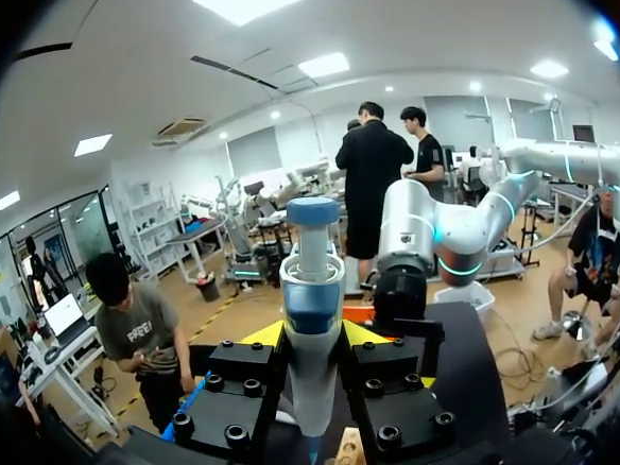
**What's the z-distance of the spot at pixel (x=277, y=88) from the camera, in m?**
2.959

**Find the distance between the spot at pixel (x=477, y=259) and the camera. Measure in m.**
0.323

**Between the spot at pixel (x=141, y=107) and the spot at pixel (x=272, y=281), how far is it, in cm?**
284.0

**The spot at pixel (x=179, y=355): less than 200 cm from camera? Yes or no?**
Yes.

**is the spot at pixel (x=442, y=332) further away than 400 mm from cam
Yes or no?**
No.

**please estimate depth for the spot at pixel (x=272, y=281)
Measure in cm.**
271.9

